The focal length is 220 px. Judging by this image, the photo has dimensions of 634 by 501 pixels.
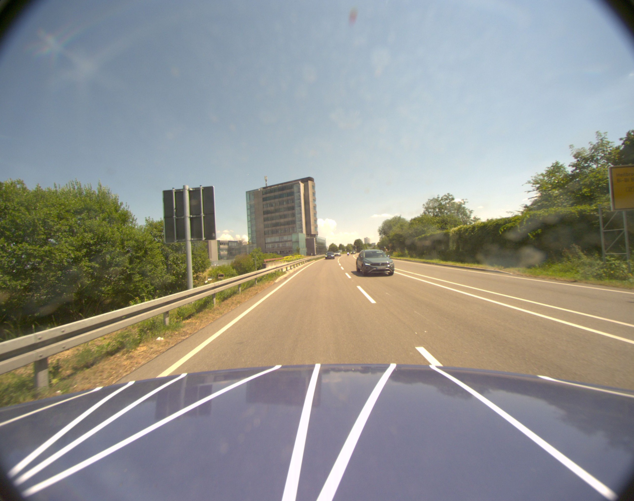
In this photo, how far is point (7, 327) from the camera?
33.7 ft

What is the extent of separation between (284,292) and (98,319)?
1281 centimetres

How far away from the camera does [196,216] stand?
8183 mm

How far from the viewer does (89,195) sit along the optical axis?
12.3 meters

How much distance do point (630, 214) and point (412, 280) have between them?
9832mm

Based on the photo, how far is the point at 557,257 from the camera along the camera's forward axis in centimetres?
1222

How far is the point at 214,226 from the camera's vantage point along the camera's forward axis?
819 centimetres

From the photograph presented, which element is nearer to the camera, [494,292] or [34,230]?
[494,292]

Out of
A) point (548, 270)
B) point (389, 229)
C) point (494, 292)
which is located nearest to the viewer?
point (494, 292)

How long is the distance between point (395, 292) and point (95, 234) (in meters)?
14.1

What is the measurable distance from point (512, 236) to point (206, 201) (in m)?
17.2

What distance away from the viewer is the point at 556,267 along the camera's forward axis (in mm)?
11351

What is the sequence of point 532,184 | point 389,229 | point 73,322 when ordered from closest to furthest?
point 73,322, point 532,184, point 389,229

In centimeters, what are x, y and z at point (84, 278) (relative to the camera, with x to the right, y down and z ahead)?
(-1160, 126, 1105)

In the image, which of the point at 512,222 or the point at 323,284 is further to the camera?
the point at 512,222

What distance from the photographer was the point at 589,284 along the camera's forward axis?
337 inches

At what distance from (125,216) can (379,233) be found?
68132 millimetres

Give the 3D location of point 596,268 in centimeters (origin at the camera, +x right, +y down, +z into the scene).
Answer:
(1237, 71, 989)

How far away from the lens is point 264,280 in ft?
39.6

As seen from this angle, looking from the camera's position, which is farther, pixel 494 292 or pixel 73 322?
pixel 73 322

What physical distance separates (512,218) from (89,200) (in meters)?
25.6

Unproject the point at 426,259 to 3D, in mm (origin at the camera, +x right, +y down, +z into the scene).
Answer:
(12892, 752, 26436)

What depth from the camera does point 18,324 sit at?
11.9m
